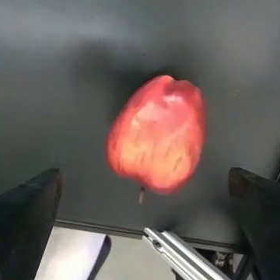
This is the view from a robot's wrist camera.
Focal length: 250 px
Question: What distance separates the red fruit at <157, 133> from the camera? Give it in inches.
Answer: Around 5.9 inches.

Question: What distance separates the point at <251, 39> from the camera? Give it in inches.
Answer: Around 7.2 inches.

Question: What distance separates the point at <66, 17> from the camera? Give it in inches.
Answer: Around 7.1 inches.

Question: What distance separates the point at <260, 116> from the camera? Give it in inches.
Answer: Around 8.3 inches.

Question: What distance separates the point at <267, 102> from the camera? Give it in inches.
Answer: Around 8.1 inches.

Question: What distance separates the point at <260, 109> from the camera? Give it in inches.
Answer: Around 8.2 inches.

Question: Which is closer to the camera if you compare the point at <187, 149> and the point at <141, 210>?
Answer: The point at <187, 149> is in front.

